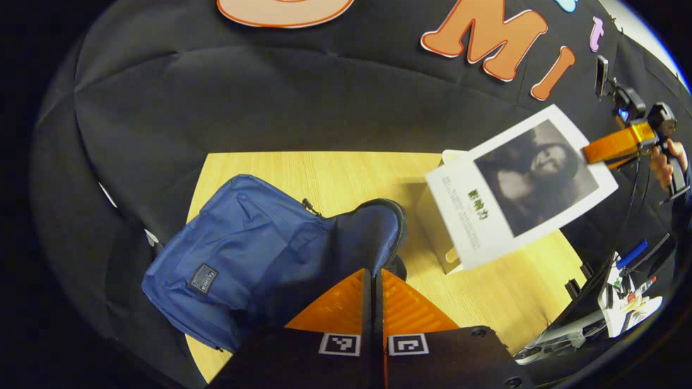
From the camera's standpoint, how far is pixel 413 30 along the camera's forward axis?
1.122 feet

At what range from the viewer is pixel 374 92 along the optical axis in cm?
50.6

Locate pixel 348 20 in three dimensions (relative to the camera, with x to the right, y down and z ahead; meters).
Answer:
(-0.005, -0.389, 0.321)

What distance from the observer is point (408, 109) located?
1.874 feet

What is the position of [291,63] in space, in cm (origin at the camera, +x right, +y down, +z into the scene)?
(-12.5, -31.6, 40.2)

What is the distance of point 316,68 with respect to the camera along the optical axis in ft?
1.39

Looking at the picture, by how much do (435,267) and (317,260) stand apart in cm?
28.3

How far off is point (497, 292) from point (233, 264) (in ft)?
1.85

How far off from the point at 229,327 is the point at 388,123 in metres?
0.65

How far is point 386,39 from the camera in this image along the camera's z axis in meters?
0.37

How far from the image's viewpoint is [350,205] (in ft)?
1.84

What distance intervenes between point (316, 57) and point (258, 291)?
507 mm

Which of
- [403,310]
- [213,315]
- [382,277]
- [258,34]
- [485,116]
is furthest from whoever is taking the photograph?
[485,116]

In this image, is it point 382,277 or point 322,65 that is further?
point 322,65

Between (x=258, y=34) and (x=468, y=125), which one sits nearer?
(x=258, y=34)

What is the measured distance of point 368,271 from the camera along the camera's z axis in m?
0.14

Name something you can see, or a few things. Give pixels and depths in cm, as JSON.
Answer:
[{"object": "schoolbag", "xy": [268, 254], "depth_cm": 32.7}, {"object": "wooden table", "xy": [502, 289], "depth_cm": 41.6}]

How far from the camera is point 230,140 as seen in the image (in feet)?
1.84
